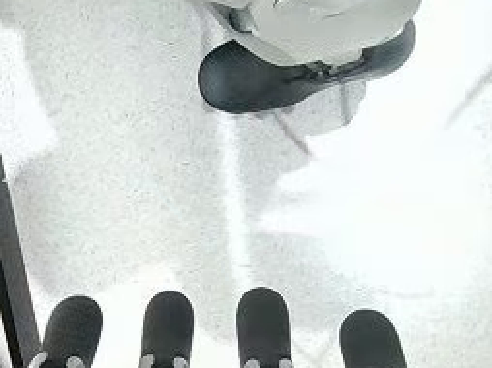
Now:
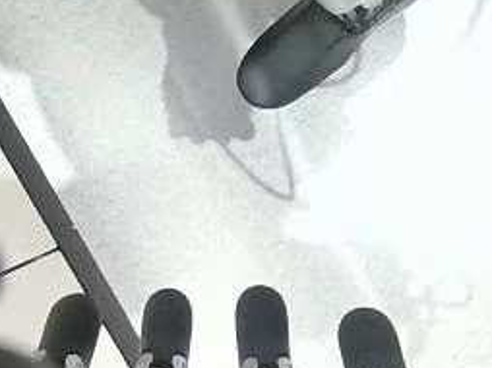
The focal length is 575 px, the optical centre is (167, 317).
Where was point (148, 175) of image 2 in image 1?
[87, 130]
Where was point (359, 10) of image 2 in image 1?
[319, 64]
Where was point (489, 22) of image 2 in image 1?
[438, 114]
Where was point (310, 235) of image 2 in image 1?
[217, 246]
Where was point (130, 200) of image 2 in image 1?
[63, 148]
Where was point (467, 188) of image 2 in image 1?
[366, 257]
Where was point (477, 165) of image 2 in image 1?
[381, 240]
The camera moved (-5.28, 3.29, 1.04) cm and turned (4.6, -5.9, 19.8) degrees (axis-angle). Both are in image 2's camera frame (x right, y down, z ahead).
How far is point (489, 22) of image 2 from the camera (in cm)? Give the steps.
Match in image 1: (438, 114)
Lens distortion: small
Corrected for the turn = (438, 114) rotated by (-4.6, 5.9, -19.8) degrees = (423, 65)
Disparity in x = 423 - 489 = -66 px
Pixels from centre = 423 - 167 = 256 px
Depth = (focal length * move right - pixels from centre * move ahead) / disparity = (575 * (-5.28) - 256 * 1.04) / (-66) = (-3036 - 266.24) / (-66) = -3302.24 / (-66) = 50.0 cm
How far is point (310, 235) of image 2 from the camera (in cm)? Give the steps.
Match in image 1: (217, 246)
Lens distortion: small
Corrected for the turn = (217, 246) rotated by (-4.6, 5.9, -19.8) degrees = (256, 268)
Disparity in x = 256 - 310 = -54 px
Pixels from centre = 256 - 167 = 89 px
Depth = (focal length * move right - pixels from centre * move ahead) / disparity = (575 * (-5.28) - 89 * 1.04) / (-54) = (-3036 - 92.56) / (-54) = -3128.56 / (-54) = 57.9 cm
